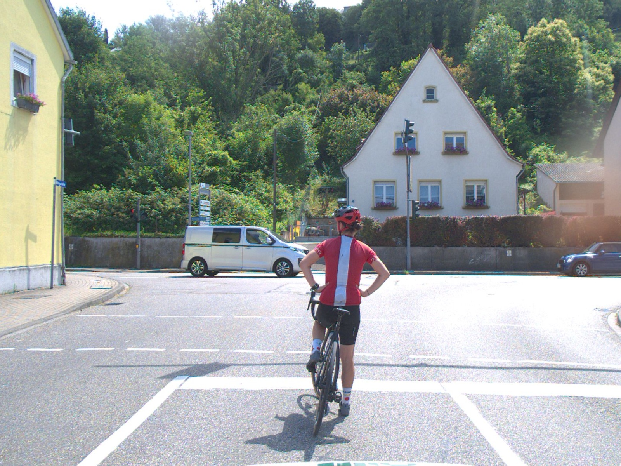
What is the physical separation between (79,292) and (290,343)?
877 cm

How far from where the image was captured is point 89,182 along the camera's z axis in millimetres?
42031

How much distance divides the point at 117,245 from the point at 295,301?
20807 mm

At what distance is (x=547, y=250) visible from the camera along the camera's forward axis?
29334mm

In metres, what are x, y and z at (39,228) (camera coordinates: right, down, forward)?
(-7.09, -0.12, 16.70)

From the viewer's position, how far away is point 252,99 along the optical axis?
67715 mm

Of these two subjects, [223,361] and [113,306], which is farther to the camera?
[113,306]

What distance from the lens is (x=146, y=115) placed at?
1718 inches

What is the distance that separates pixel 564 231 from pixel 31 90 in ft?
76.8

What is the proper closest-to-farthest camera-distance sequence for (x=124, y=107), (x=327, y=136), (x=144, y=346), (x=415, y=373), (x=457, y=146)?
(x=415, y=373) → (x=144, y=346) → (x=457, y=146) → (x=124, y=107) → (x=327, y=136)

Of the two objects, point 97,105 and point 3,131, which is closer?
point 3,131

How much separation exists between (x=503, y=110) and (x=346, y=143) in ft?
71.9

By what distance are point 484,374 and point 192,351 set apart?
377 centimetres

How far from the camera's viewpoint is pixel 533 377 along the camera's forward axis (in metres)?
6.65

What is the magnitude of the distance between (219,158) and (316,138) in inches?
797

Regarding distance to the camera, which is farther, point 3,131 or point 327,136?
point 327,136

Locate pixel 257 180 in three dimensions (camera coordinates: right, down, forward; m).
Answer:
(-4.27, -4.01, 50.42)

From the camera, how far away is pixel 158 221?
111ft

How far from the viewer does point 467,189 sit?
3570 cm

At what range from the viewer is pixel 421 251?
3006cm

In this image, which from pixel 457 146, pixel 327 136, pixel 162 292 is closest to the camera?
pixel 162 292

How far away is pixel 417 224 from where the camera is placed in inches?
1181

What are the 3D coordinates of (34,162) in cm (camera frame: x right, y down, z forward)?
(-712, -174, 1643)
